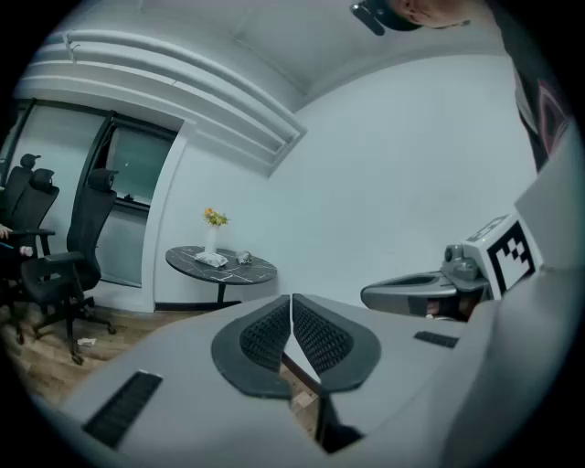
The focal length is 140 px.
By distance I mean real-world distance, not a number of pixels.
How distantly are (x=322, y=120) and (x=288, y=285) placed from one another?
152.0 centimetres

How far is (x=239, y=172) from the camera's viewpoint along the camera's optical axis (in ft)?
4.459

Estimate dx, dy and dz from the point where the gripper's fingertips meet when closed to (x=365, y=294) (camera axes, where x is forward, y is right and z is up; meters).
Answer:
(0.032, 0.078, -0.021)

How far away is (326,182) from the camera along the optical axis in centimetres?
94.5

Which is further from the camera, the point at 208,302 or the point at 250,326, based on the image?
the point at 208,302

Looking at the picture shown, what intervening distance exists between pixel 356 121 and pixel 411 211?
2.605 feet

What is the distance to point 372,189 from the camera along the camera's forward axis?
69.8 cm

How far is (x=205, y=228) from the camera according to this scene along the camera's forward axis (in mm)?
1198

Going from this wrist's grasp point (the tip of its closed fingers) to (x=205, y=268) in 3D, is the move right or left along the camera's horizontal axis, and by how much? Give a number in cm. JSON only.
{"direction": "left", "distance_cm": 49.4}

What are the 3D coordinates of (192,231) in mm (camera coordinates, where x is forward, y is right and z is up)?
(1120, -916, -2)

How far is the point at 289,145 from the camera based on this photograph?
1374 mm

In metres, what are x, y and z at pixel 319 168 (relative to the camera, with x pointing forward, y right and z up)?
(1.016, 0.221, 0.494)

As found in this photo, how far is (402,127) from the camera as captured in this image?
0.568 metres

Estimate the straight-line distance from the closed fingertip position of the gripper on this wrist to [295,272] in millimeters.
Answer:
937

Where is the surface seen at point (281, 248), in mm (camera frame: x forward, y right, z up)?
(1177, -80, -144)

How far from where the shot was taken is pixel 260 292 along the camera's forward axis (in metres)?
1.291

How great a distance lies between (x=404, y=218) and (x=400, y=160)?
12.87 inches

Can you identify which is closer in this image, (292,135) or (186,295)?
(186,295)

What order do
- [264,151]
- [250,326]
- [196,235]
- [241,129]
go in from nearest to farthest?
[250,326] < [196,235] < [241,129] < [264,151]

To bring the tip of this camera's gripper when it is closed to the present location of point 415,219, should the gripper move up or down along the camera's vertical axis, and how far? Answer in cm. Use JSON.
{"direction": "up", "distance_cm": 10.8}

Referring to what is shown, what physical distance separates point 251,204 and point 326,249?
100.7cm

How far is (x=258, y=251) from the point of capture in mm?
1463

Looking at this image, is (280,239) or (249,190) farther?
(249,190)

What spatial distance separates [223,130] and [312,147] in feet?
3.075

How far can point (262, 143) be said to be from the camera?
1.467m

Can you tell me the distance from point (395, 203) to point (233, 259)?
116.4 cm

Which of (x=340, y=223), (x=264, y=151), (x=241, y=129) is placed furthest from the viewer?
(x=264, y=151)
